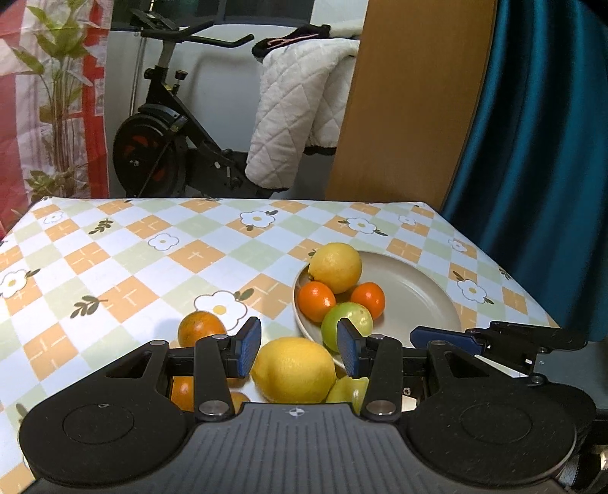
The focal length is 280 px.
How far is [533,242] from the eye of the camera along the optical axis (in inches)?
18.48

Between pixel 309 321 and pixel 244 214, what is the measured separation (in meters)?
0.245

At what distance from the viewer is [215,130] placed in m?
1.271

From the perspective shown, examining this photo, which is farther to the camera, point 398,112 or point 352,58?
point 352,58

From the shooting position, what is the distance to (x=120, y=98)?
3.595 feet

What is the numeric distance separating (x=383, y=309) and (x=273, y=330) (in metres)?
0.118

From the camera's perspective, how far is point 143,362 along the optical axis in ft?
0.271

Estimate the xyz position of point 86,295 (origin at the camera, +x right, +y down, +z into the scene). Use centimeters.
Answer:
(-23.7, 4.3, 25.3)

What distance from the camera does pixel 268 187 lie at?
864 mm

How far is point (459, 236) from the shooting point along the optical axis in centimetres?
53.0

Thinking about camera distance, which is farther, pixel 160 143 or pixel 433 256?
pixel 160 143

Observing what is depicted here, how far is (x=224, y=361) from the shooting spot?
3.88 inches

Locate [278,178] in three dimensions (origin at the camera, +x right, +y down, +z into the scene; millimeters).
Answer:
(-60, -243, 847)

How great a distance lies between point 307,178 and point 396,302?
955 mm

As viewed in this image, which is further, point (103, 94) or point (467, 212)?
point (103, 94)

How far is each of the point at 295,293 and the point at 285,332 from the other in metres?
0.040

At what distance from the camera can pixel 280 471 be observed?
1.59 inches

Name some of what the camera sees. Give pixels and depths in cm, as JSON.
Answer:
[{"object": "wooden panel", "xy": [410, 98], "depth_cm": 54.8}, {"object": "large lemon", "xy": [294, 369], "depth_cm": 19.0}, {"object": "green fruit", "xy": [356, 311], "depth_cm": 24.5}, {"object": "checked flower tablecloth", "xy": [125, 266], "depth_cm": 30.4}, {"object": "exercise bike", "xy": [163, 152], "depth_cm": 105.4}, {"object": "blue curtain", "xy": [532, 152], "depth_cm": 42.6}]
